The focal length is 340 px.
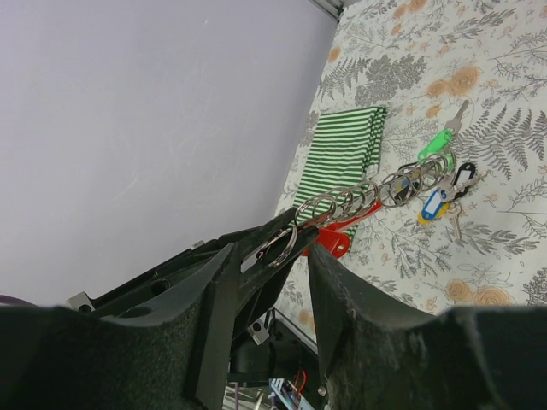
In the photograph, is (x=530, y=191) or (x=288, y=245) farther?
(x=530, y=191)

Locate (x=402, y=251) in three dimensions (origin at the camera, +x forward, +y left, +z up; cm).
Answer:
(48.8, -18.5, -6.2)

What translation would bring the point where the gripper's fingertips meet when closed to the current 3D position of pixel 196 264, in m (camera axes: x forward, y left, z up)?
(0.038, 0.044, -0.013)

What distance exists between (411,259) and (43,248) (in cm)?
66.7

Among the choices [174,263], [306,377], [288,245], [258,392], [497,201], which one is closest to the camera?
[288,245]

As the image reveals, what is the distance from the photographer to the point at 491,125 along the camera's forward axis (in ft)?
1.409

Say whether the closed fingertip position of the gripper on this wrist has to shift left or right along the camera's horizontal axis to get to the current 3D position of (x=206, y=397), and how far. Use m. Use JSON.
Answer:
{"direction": "left", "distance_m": 0.017}

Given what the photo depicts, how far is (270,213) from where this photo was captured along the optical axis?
879mm

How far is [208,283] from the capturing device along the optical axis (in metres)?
0.097

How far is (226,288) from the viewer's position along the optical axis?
11.1cm

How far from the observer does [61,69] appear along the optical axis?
0.602 meters

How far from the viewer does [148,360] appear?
0.052m

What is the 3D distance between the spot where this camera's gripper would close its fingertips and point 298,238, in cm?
2.4

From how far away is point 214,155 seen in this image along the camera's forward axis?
77.3cm

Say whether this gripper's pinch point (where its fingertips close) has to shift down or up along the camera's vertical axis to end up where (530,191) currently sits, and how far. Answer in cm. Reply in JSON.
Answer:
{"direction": "up", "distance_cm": 3.8}

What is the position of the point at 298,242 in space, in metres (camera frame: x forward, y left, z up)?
(0.170, -0.011, -0.017)

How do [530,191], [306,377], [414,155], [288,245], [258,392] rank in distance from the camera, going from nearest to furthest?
1. [288,245]
2. [530,191]
3. [414,155]
4. [306,377]
5. [258,392]

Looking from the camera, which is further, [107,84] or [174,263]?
[107,84]

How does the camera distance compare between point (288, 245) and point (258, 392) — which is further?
point (258, 392)

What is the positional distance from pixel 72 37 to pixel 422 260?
70.2cm

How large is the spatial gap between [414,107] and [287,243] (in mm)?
467

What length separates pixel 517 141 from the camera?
0.399m

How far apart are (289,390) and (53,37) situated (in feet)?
2.502

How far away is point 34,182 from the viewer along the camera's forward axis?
61.5cm

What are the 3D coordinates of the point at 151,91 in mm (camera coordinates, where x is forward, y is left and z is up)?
(682, 256, 240)

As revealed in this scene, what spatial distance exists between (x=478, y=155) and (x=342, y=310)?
444 mm

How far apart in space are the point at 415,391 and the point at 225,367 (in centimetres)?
7.9
